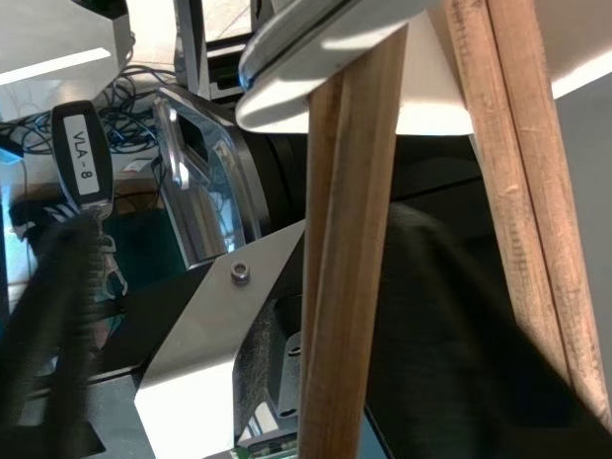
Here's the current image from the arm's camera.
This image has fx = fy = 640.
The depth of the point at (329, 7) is 8.3 cm.
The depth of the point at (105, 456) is 37.4 cm.
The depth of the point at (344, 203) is 9.3 cm.
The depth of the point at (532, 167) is 12.9 cm.
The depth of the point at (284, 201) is 39.3 cm.
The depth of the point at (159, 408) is 31.4 cm.
